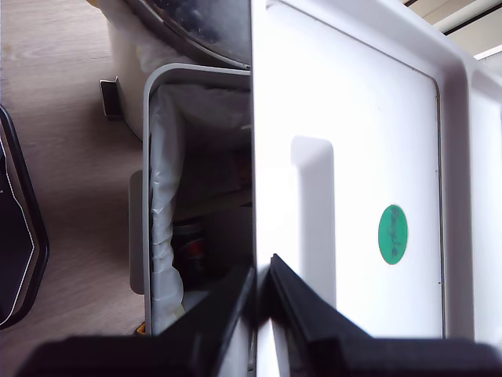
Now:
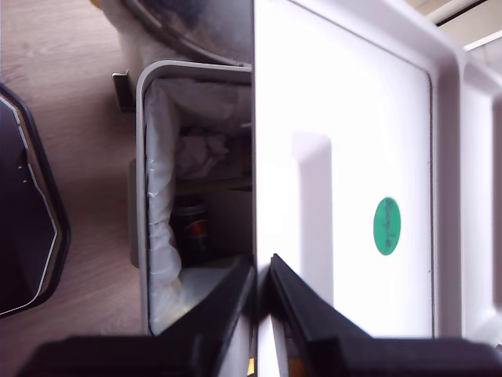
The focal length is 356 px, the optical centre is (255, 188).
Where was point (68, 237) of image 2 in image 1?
[46, 252]
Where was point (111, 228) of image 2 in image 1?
[93, 242]
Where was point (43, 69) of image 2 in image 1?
[26, 73]
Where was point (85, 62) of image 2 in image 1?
[71, 67]
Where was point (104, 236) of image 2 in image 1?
[85, 251]
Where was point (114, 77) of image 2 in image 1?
[101, 83]
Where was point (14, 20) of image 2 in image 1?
out of view
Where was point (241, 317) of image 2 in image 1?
on the gripper
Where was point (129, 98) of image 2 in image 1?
[117, 106]
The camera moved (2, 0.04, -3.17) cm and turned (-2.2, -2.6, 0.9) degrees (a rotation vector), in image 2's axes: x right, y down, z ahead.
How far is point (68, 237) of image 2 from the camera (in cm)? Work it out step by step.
Match in image 1: (46, 252)
Lens distortion: small
Without the rotation = (46, 252) rotated by (2.2, 2.6, -0.9) degrees = (69, 240)
Parallax in y = 240 − 237 = 3 px, too small to triangulate
Depth by eye ≈ 84.8 cm
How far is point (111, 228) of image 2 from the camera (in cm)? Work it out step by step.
Match in image 1: (93, 242)
Lens distortion: small
Without the rotation = (93, 242) rotated by (2.2, 2.6, -0.9) degrees = (114, 230)
Parallax in x = 114 − 111 = 3 px, too small to triangulate
Depth by eye ≈ 90.5 cm
